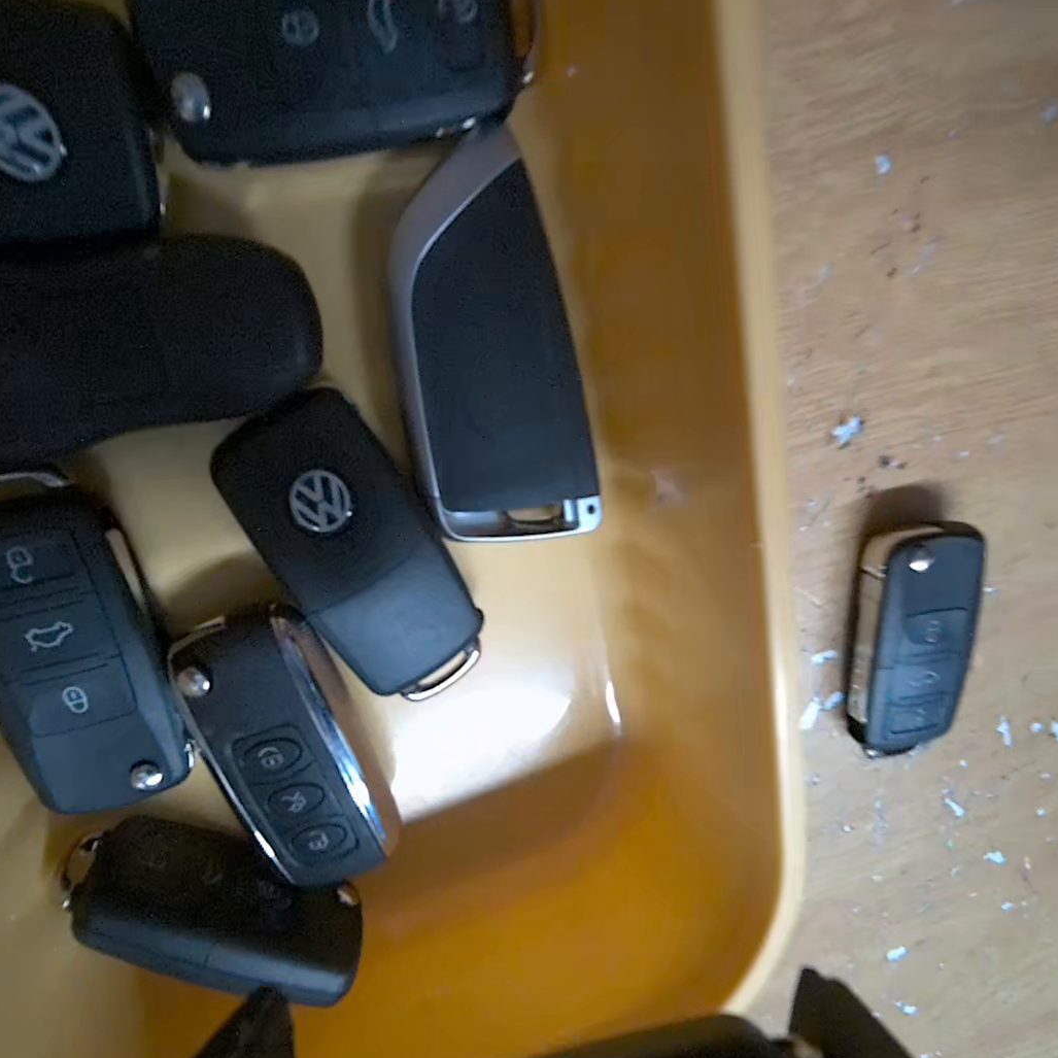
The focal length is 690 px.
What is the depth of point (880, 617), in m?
0.195
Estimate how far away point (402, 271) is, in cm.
13.7
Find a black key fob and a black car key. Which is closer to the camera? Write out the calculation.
Black key fob: pixel (2, 364), depth ≈ 12.1 cm
Black car key: pixel (180, 905), depth ≈ 16.0 cm
Depths: 12.1 < 16.0
Answer: black key fob
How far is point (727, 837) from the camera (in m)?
0.167
